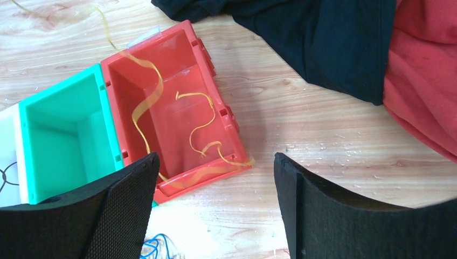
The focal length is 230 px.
What's the spacing between the jaw tips and the black cloth @ (329, 35) in millimetres? Digits only. -> 192
